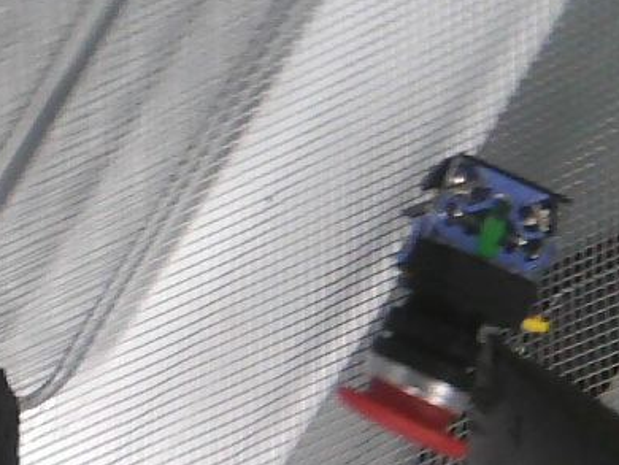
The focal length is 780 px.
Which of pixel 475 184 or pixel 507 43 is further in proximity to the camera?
pixel 507 43

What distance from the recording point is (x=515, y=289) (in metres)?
0.22

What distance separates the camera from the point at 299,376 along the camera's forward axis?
327mm

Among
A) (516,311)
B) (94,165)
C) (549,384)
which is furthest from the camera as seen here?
(94,165)

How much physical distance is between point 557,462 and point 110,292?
0.25 meters

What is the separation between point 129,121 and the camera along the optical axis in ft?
1.04

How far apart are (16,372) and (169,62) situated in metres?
0.14

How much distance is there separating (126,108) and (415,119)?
12.1cm

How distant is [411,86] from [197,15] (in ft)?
0.31

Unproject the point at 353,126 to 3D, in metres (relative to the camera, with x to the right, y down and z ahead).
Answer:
(0.018, -0.045, 0.334)

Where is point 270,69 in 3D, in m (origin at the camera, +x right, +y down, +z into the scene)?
(-0.016, -0.069, 0.329)

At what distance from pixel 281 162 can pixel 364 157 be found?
0.04m

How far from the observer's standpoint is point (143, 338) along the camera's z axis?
322 millimetres

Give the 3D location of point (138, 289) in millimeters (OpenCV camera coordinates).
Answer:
(-71, 24, 322)

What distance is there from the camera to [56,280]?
318 mm

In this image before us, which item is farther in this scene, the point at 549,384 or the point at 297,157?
the point at 297,157

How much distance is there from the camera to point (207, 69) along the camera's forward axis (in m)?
0.32

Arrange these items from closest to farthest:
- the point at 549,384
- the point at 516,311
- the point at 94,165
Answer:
the point at 549,384 < the point at 516,311 < the point at 94,165

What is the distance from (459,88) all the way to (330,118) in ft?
0.18

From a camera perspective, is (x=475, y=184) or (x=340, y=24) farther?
(x=340, y=24)

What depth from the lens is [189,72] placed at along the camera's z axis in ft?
1.04

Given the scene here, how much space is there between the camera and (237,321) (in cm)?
32.5

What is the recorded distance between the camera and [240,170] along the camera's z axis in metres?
0.33
